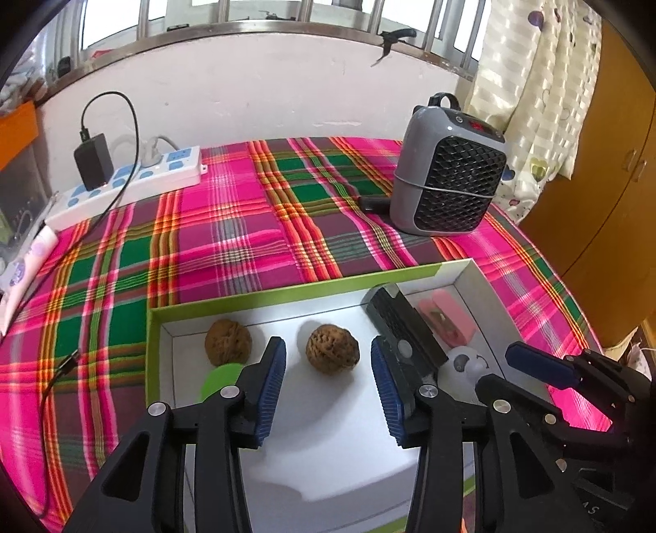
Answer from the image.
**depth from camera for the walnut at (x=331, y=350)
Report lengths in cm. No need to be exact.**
14 cm

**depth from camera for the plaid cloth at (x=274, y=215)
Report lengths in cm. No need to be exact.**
24 cm

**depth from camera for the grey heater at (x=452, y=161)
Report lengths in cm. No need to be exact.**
18 cm

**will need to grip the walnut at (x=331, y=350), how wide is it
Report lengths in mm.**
31 mm

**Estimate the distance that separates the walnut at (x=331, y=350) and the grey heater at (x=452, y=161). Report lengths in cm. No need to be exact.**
18 cm

